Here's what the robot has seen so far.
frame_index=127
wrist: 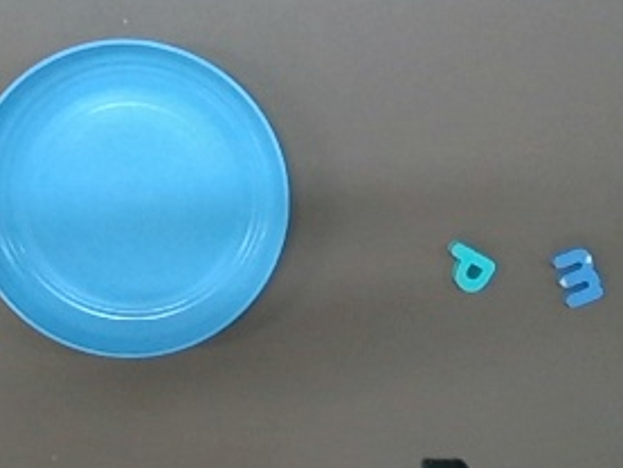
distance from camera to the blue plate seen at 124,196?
0.542m

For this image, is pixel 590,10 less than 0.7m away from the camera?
yes

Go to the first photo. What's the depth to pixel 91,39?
0.522m

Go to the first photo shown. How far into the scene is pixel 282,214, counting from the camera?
0.534m

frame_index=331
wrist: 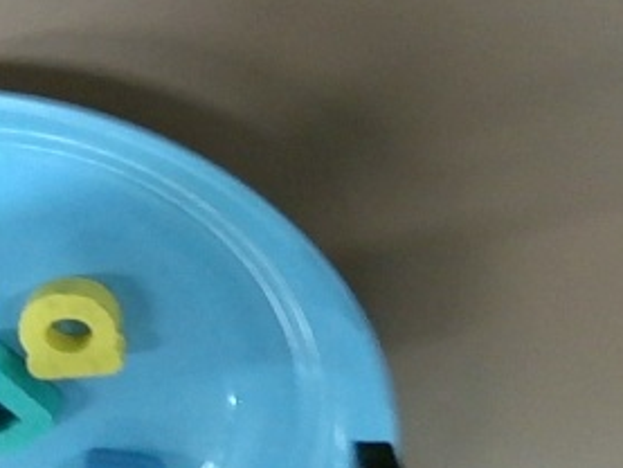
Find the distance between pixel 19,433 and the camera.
0.227m

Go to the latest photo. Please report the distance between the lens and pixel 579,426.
0.255m

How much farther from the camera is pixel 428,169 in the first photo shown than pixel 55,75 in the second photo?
0.373m

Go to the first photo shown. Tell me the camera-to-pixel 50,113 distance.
0.524m

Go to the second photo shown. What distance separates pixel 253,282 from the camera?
0.210m

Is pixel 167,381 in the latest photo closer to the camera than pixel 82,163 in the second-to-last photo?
yes

